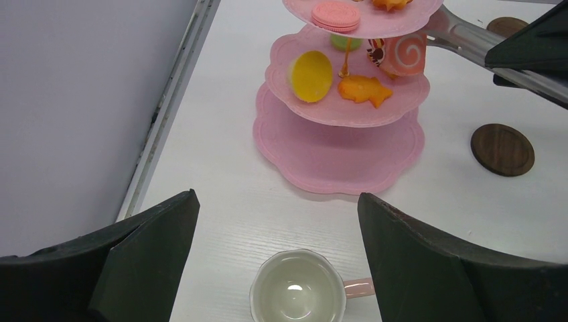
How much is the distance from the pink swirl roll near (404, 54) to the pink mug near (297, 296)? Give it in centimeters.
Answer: 28.3 centimeters
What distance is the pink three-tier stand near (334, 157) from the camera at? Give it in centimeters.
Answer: 43.0 centimeters
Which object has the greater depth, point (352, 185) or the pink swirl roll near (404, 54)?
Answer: Point (352, 185)
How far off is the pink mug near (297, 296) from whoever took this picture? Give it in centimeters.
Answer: 28.8 centimeters
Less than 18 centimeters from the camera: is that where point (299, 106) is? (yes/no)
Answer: No
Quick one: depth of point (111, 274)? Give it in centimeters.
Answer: 7.5 centimeters
